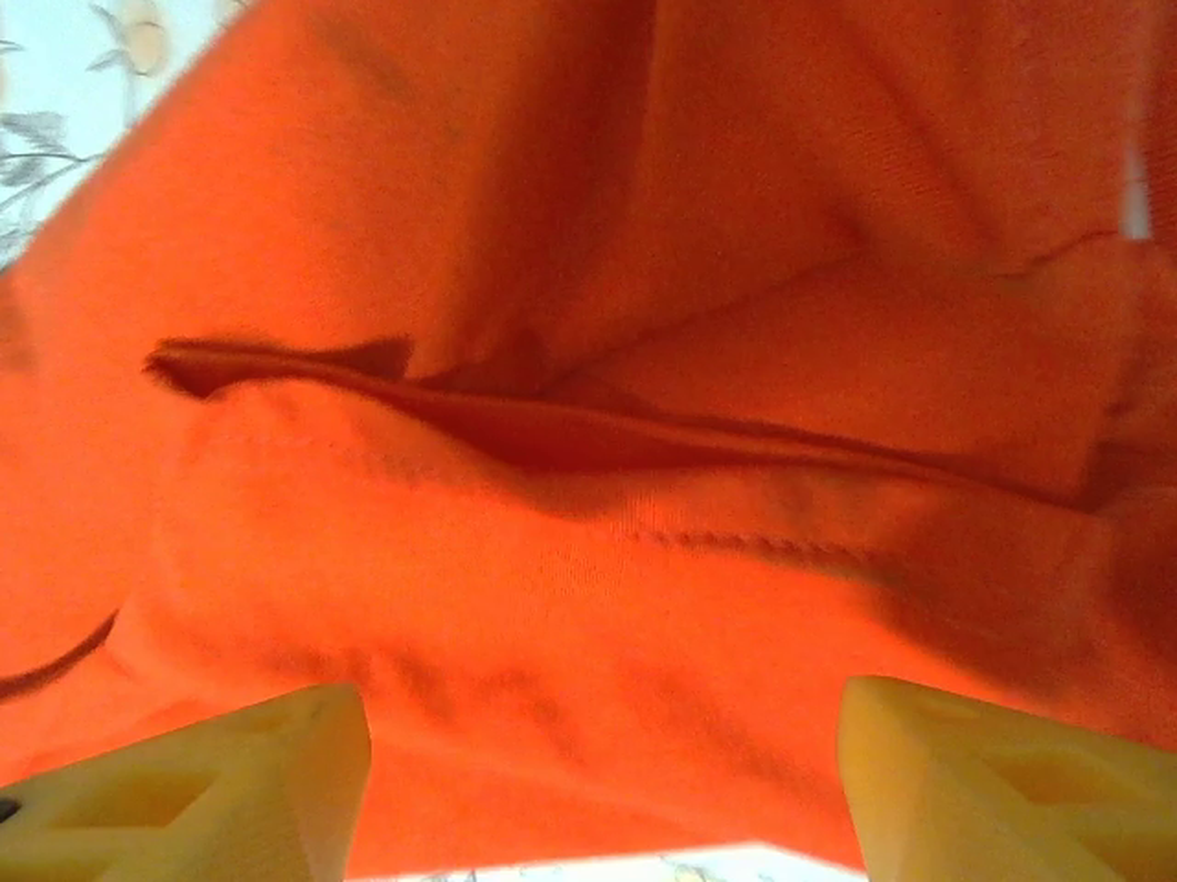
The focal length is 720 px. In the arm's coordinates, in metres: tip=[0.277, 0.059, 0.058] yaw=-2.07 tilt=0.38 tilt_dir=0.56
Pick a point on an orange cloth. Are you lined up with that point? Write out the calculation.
Orange cloth: pixel (639, 372)
Where the gripper would land: (661, 605)
Offset right in the picture ≈ -0.007 m
Offset up in the picture ≈ 0.038 m
Picture right, in the arm's axes = (cos(yaw), sin(yaw)) = (cos(-2.07), sin(-2.07)) = (-0.479, -0.878)
Picture up, in the arm's axes = (-sin(yaw), cos(yaw)) = (0.878, -0.479)
Move = offset right * picture right + offset up * picture up = -0.007 * (-0.479, -0.878) + 0.038 * (0.878, -0.479) = (0.037, -0.012) m
New position = tip + move = (0.277, 0.059) + (0.037, -0.012) = (0.314, 0.047) m
Length of the move = sqrt(0.037^2 + (-0.012)^2) = 0.039 m
Lined up (within 0.02 m)? 0.039 >= 0.02, so no
